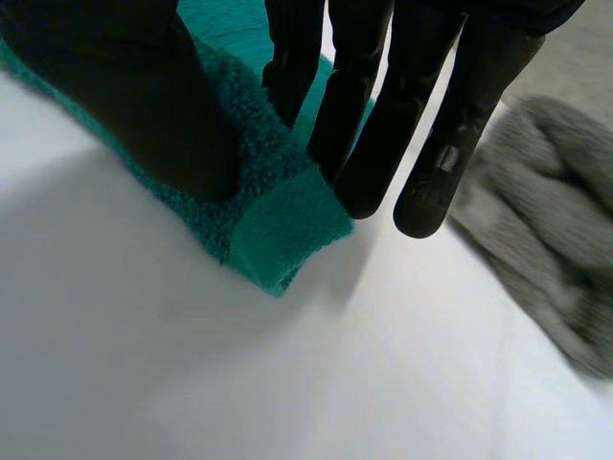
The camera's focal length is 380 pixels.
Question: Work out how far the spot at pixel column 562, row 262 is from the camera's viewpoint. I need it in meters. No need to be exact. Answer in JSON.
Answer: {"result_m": 0.21}

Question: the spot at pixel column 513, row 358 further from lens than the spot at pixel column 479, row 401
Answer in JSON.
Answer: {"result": true}

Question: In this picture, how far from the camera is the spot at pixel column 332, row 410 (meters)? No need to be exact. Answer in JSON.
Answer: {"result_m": 0.13}

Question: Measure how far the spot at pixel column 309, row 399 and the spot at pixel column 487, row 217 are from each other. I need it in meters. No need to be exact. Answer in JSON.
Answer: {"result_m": 0.15}

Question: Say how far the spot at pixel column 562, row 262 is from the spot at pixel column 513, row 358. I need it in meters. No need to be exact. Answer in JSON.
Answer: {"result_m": 0.06}

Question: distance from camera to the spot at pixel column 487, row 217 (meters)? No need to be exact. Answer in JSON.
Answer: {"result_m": 0.22}

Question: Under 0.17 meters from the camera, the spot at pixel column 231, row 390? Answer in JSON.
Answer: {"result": true}

